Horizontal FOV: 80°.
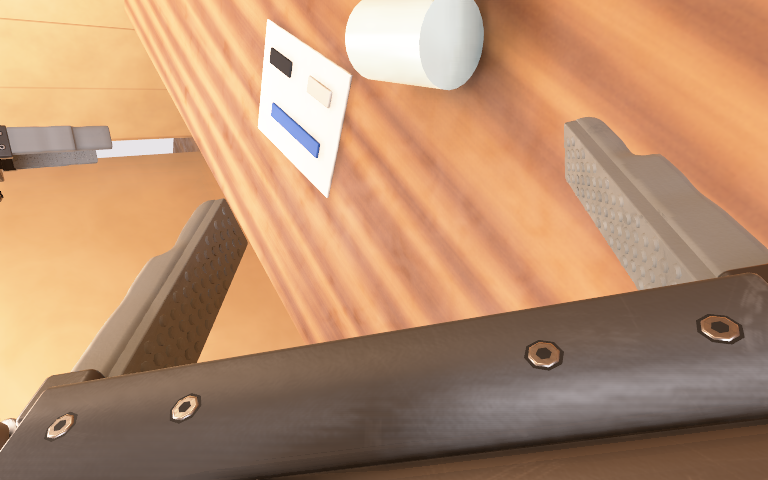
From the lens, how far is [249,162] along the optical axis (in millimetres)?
577

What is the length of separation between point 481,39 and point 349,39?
0.082 metres

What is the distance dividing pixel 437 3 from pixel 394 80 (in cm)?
5.6

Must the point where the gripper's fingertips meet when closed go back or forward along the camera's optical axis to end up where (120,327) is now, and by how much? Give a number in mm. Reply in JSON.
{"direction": "back", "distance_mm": 45}

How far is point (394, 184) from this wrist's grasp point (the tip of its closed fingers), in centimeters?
21.1

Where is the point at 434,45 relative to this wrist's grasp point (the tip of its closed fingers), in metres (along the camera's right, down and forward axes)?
(0.025, -0.088, 0.096)

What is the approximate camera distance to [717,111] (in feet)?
0.619

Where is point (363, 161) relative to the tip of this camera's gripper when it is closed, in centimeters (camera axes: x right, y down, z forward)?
(-2.0, -4.9, 23.6)

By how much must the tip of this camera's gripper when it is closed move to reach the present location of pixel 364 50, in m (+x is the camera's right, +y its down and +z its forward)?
(-0.015, -0.099, 0.129)

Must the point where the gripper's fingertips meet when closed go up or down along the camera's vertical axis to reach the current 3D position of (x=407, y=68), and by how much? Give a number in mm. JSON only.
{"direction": "up", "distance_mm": 81}

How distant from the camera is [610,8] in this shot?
0.213m

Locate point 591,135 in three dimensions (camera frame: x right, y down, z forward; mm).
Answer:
(57, -29, 126)

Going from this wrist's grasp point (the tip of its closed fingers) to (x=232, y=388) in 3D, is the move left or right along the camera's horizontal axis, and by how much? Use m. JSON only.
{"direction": "left", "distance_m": 0.025}

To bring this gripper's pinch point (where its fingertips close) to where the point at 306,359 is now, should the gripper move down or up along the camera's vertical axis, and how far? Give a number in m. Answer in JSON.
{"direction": "down", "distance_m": 0.035}

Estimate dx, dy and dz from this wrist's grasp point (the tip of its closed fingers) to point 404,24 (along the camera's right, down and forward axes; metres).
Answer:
(0.009, -0.101, 0.098)

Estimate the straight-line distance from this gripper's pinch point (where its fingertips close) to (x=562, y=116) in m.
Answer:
0.137

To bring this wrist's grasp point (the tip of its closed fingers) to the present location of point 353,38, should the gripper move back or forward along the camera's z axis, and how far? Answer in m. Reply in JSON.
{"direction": "forward", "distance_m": 0.133}

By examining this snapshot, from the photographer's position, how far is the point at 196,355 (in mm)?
122

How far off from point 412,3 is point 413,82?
42 mm

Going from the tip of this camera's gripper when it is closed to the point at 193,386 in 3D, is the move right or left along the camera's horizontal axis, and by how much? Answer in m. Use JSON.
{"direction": "left", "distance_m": 0.031}
